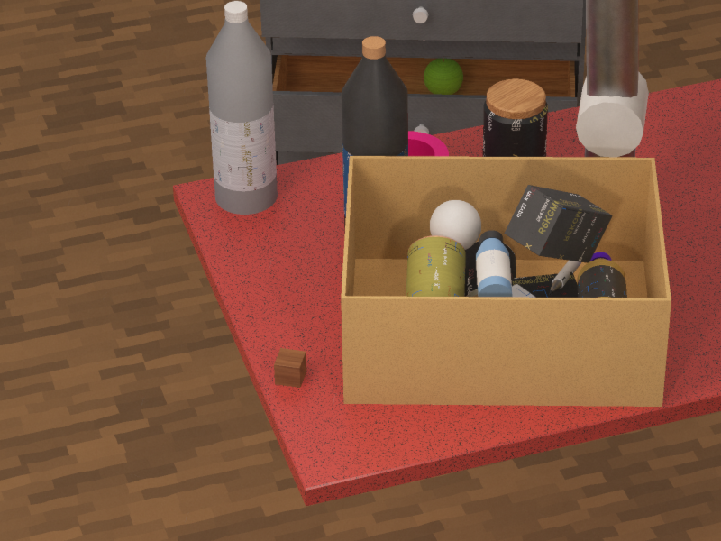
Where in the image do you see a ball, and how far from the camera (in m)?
(456, 222), 2.999 m

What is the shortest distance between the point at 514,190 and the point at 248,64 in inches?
15.46

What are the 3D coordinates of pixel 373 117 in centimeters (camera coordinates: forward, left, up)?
(307.2, -1.7, 19.9)

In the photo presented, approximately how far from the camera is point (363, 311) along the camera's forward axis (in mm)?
2872

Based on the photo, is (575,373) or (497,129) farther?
(497,129)

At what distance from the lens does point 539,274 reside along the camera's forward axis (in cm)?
316.2

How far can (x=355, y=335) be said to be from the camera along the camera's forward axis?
9.500 feet

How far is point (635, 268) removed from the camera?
3169mm

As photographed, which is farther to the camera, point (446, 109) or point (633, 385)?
point (446, 109)

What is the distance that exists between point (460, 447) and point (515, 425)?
0.265 feet

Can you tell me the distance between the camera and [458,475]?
162.64 inches

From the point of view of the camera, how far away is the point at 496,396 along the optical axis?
9.676ft

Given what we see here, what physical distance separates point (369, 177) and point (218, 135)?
0.789ft

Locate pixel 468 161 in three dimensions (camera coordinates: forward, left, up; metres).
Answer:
(3.090, -0.141, 0.143)

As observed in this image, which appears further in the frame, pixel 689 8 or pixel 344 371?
pixel 689 8

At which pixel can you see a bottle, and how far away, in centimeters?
[493,266], 291.8 centimeters

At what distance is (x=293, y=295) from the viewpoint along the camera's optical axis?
3.14 meters

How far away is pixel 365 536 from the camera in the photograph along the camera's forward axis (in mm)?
4016

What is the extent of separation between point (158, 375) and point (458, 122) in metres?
0.73
